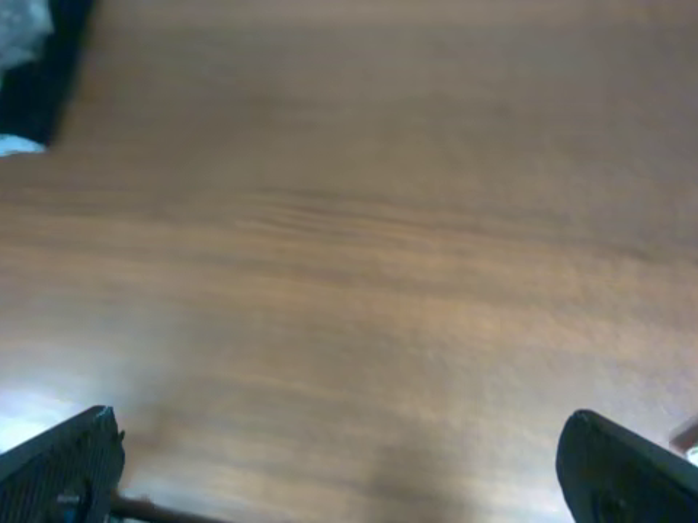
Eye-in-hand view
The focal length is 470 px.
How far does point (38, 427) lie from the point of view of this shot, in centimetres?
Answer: 52.9 cm.
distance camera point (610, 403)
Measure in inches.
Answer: 17.3 in.
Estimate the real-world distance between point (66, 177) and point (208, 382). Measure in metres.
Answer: 0.338 m.
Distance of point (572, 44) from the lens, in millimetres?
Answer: 532 mm.
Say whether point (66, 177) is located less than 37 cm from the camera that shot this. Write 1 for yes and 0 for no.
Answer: 0
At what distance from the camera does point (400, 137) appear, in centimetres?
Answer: 53.9 cm.
